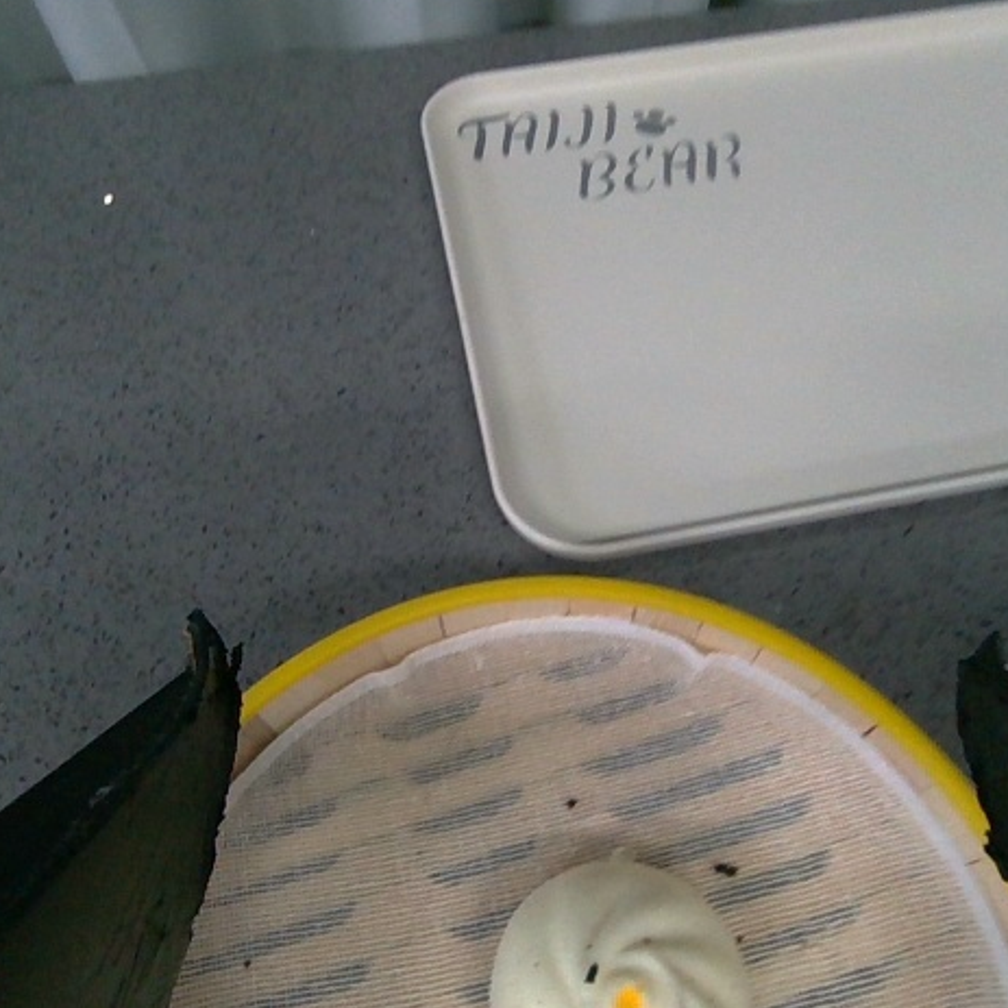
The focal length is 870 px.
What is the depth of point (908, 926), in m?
0.210
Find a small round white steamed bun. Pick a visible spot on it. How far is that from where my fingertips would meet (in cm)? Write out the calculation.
Where the fingertips would meet: pixel (587, 685), depth ~ 10.2 cm
Small round white steamed bun: pixel (615, 935), depth ~ 18.8 cm
Forward = object depth - fingertip depth = 18.8 - 10.2 = 8.6 cm
Right of the fingertips ~ 1.4 cm
Down from the fingertips ~ 7.3 cm
Total distance = sqrt(forward**2 + right**2 + down**2) = sqrt(8.6**2 + 1.4**2 + 7.3**2) = 11.4 cm
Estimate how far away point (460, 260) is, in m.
0.374
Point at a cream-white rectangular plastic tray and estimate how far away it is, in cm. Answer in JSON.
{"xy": [828, 271], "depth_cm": 37.0}
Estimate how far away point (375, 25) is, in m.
0.465
